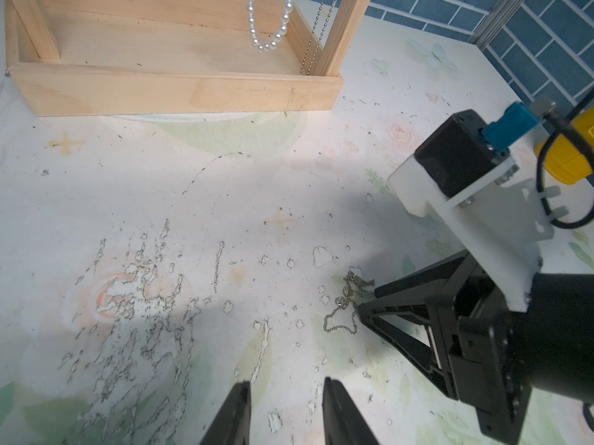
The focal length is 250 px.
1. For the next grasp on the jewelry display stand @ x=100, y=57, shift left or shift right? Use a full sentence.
In the photo, the jewelry display stand @ x=100, y=57 is found to the left of the gripper.
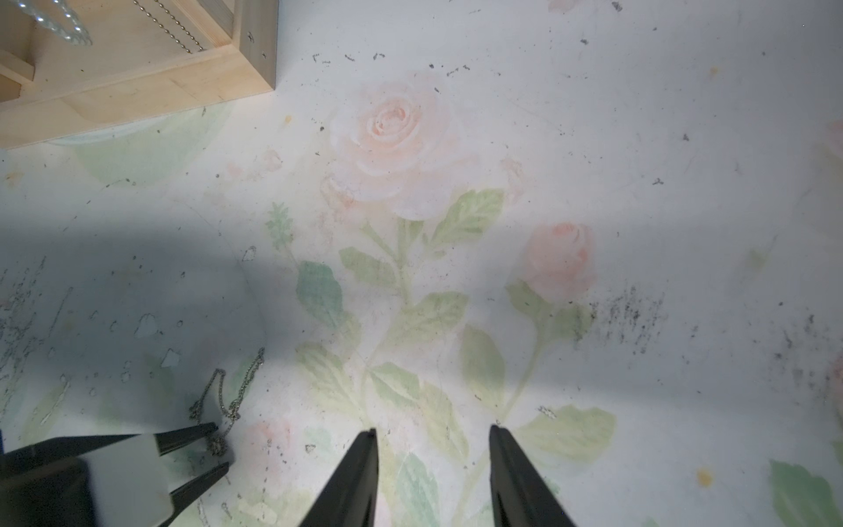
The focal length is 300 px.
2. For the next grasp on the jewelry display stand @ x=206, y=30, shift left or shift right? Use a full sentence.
In the photo, the jewelry display stand @ x=206, y=30 is found to the left of the gripper.
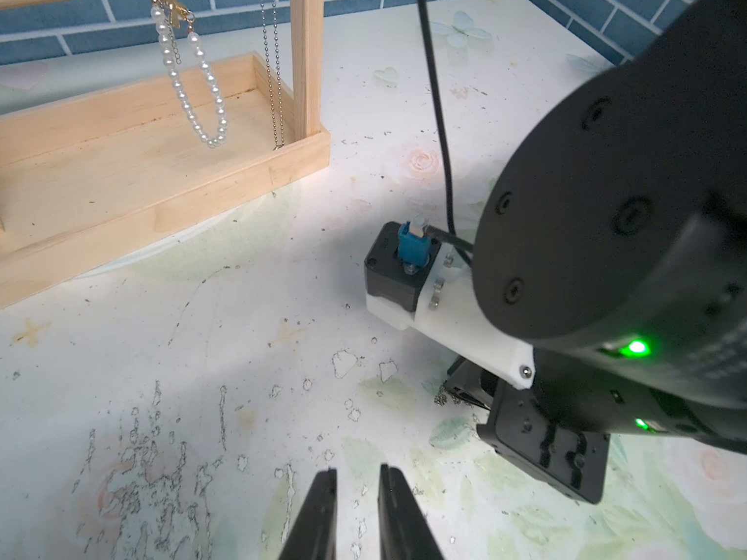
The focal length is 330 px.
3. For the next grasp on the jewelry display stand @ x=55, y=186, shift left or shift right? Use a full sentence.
In the photo, the jewelry display stand @ x=55, y=186 is found to the left of the gripper.
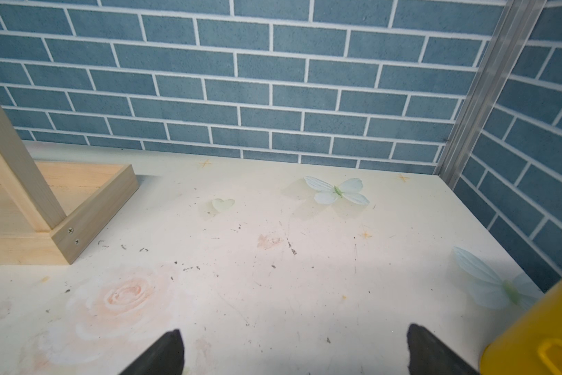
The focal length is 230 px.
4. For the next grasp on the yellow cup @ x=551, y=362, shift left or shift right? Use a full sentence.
In the photo, the yellow cup @ x=551, y=362 is found to the right of the gripper.
